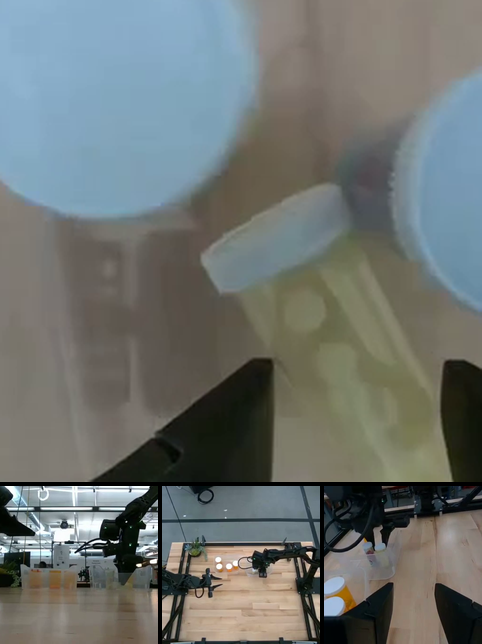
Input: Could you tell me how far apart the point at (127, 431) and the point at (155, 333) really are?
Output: 23 mm
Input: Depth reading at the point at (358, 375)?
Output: 124 mm
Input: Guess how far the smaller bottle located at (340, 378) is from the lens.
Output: 124 mm
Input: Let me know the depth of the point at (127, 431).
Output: 132 mm
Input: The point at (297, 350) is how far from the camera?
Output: 124 mm
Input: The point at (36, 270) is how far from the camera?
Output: 128 mm
